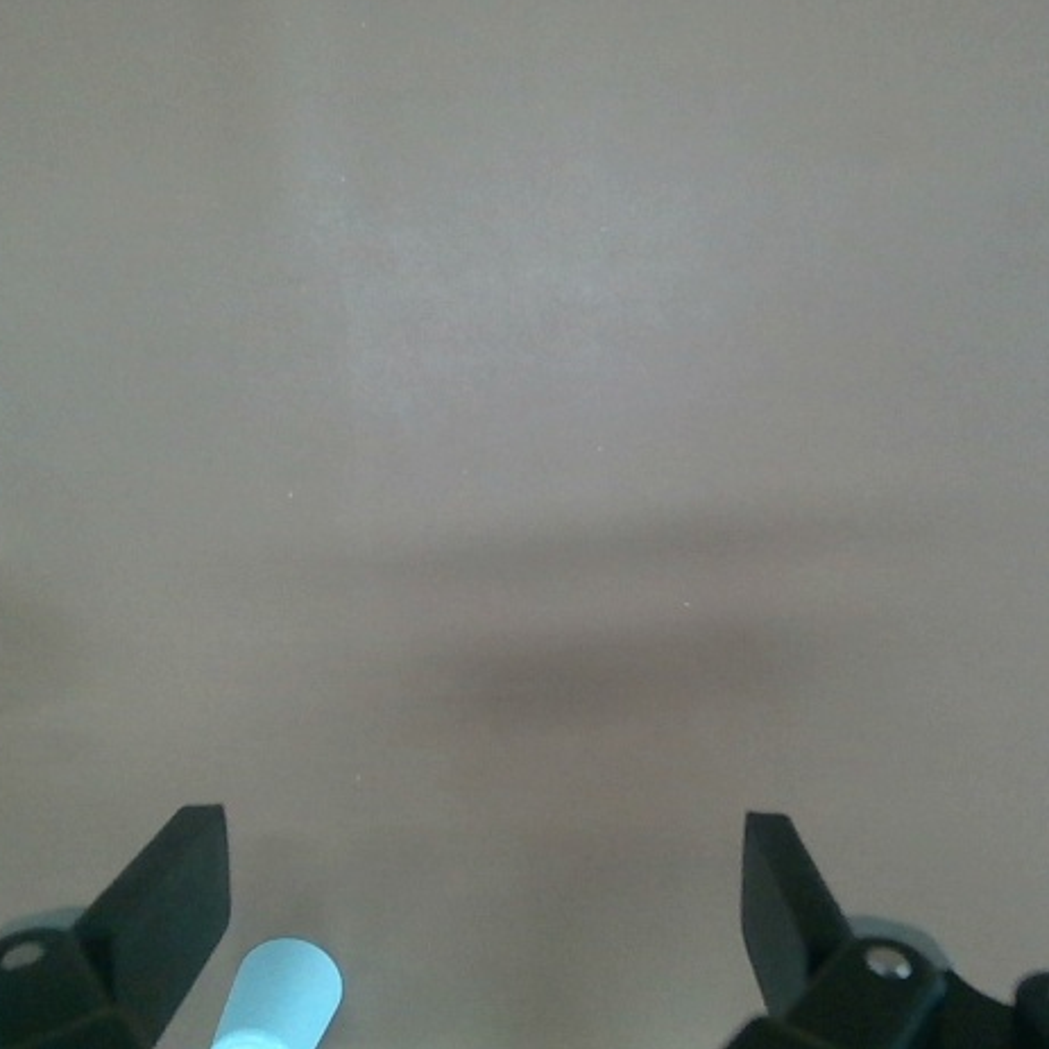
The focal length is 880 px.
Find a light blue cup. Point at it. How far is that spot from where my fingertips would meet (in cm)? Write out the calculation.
Where the fingertips would meet: at (494, 830), depth ≈ 16.4 cm
Light blue cup: at (286, 993), depth ≈ 56.9 cm
Forward = object depth - fingertip depth = 56.9 - 16.4 = 40.5 cm
Right of the fingertips ≈ -16.3 cm
Down from the fingertips ≈ 25.6 cm
Straight-line distance = √(forward² + right² + down²) = √(40.5² + (-16.3)² + 25.6²) = 50.6 cm
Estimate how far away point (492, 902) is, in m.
0.613
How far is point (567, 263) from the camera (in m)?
0.555
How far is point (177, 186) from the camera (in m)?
0.551
